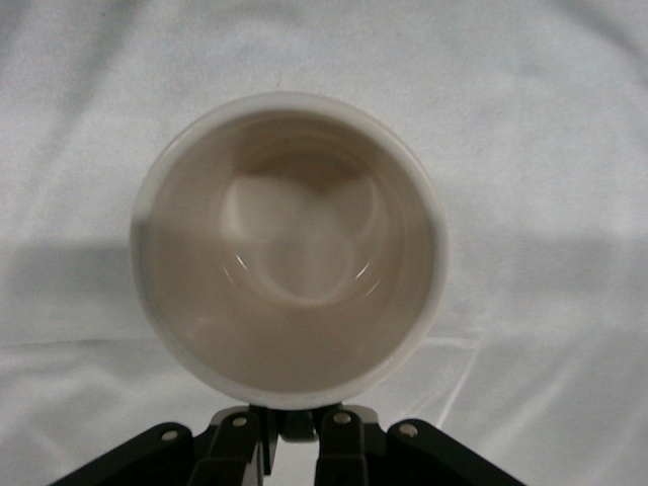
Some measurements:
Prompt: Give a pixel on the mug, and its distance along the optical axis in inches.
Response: <288, 243>, 7.5 inches

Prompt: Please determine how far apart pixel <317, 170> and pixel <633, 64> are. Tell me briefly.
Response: That's roughly 7.2 inches.

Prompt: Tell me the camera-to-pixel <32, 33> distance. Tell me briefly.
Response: Depth: 8.9 inches.

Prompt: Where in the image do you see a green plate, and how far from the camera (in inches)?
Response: I can't find the green plate in this picture.

